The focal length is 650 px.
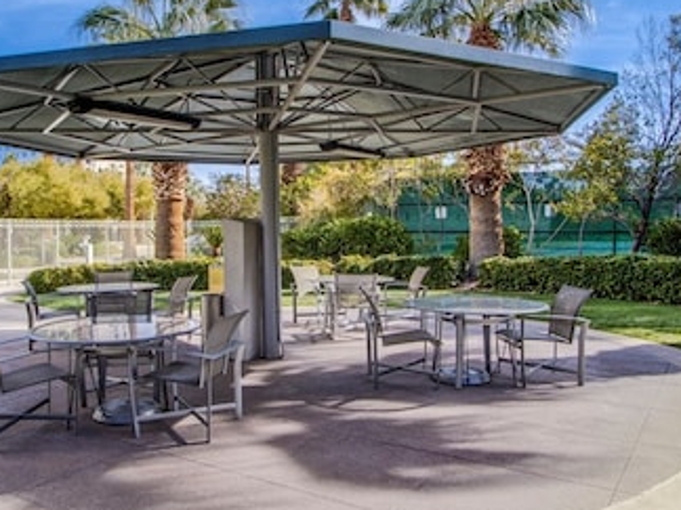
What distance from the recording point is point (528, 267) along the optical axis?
15.6 meters

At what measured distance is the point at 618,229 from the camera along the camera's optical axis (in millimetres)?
21997

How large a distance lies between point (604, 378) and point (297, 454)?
4.04 m

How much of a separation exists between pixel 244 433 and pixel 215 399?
1.01 metres

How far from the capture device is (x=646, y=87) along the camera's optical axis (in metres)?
18.4

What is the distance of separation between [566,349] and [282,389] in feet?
13.5

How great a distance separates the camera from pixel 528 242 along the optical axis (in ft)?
73.3

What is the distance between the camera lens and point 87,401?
6.30 metres

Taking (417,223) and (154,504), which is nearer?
(154,504)

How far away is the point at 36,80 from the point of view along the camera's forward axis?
19.0 ft

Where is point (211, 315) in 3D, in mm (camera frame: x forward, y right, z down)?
(7118, -1439, 658)

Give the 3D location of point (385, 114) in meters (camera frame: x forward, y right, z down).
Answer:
(8.38, 0.56, -1.83)

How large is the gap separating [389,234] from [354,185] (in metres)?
2.32

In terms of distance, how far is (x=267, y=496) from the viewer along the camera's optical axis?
4.15 metres

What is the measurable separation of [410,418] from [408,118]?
160 inches

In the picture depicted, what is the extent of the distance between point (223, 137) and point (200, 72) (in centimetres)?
267

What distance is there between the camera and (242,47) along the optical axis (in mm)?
4751

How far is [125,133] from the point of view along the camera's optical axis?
8785mm

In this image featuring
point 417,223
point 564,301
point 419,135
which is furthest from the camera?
point 417,223

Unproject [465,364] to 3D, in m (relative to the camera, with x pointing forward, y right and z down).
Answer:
(7.88, 1.43, 1.26)

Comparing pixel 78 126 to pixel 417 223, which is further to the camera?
pixel 417 223

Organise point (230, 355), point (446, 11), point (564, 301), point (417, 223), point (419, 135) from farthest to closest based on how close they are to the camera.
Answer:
point (417, 223), point (446, 11), point (419, 135), point (564, 301), point (230, 355)

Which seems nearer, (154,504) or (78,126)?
(154,504)
